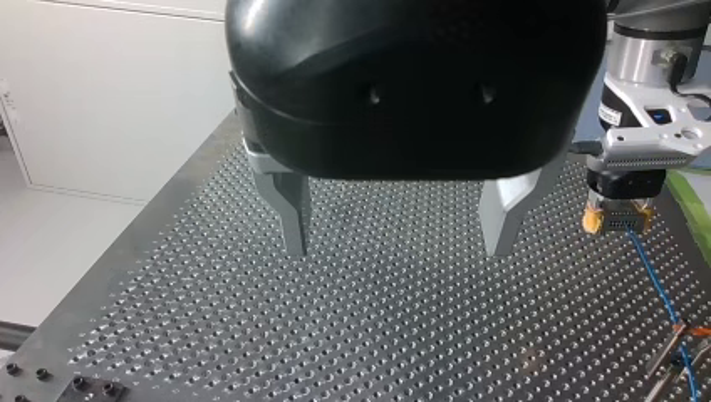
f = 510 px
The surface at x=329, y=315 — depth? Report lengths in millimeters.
It's roughly 584 millimeters from the lens.
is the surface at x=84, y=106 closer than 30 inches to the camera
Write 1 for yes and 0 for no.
0
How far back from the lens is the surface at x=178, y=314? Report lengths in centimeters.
Its depth is about 56.7 centimeters.
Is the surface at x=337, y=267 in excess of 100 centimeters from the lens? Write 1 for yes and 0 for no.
0
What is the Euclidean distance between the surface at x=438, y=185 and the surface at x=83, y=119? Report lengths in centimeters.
About 133.3 centimeters, straight-line.
